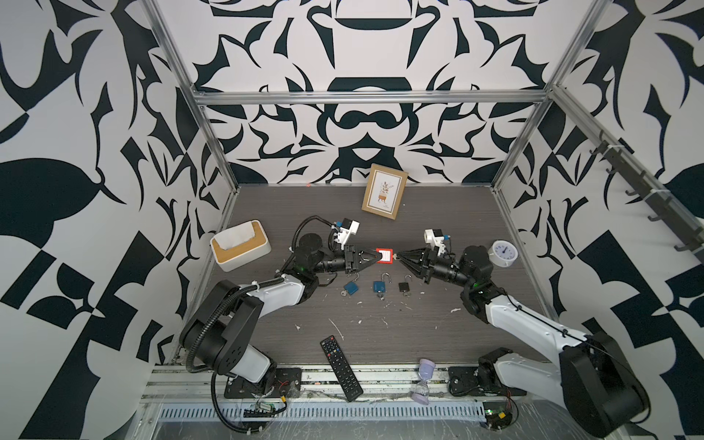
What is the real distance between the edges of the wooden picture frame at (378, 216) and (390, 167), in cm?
19.8
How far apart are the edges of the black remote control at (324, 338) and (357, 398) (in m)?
0.176
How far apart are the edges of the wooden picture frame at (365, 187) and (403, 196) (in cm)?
15.3
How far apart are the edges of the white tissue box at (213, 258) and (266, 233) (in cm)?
18.8
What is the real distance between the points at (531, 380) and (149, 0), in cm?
127.8
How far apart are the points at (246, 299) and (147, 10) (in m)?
0.828
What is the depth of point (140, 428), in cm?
69.2
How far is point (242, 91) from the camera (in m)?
0.956
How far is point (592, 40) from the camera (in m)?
0.799
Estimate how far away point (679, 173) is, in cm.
58.1
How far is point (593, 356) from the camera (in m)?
0.466
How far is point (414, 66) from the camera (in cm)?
88.9
